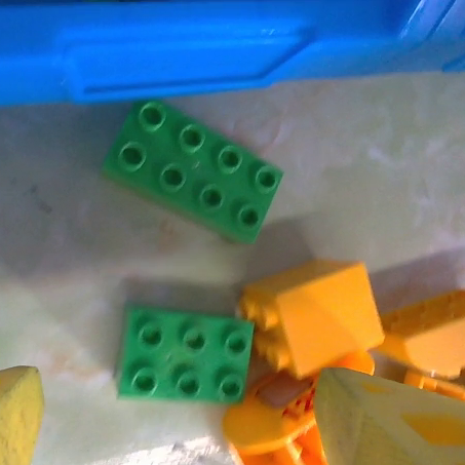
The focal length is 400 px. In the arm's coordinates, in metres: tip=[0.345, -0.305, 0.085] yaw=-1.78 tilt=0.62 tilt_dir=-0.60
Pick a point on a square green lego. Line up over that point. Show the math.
Square green lego: at (181, 354)
Going straight down, the gripper lands at: (143, 327)
Gap right in the picture: about 0.013 m
Gap up in the picture: about -0.010 m
Picture right, in the arm's axes = (cos(yaw), sin(yaw)) = (cos(-1.78), sin(-1.78)) = (-0.208, -0.978)
Picture up, in the arm's axes = (-sin(yaw), cos(yaw)) = (0.978, -0.208)
Move = gap right * picture right + gap up * picture up = 0.013 * (-0.208, -0.978) + (-0.010) * (0.978, -0.208) = (-0.012, -0.011) m
Goal = tip + move = (0.345, -0.305) + (-0.012, -0.011) = (0.333, -0.316) m
Distance to move = sqrt((-0.012)^2 + (-0.011)^2) = 0.016 m
Lined up to begin with (within 0.02 m)? 0.016 < 0.02, so yes
